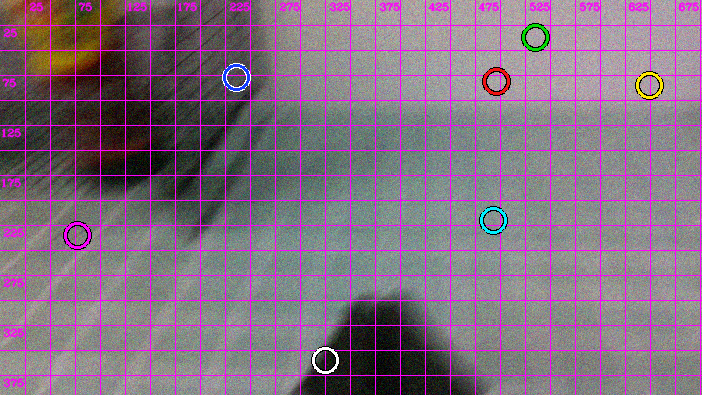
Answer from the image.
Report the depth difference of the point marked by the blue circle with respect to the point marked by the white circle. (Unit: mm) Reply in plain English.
About 437 millimeters further away.
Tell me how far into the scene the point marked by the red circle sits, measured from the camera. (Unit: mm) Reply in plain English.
Roughly 563 millimeters.
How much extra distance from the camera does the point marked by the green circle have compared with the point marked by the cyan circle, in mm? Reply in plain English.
About 124 millimeters.
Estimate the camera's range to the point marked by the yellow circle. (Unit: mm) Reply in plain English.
It's about 548 millimeters away.
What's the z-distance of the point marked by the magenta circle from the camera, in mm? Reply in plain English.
Approximately 421 millimeters.
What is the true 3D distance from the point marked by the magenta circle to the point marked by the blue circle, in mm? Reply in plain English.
My estimate is 218 millimeters.
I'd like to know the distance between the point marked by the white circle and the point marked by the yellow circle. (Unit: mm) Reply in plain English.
The distance is about 584 millimeters.
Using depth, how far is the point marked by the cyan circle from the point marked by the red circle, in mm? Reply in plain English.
Best guess: 223 millimeters.
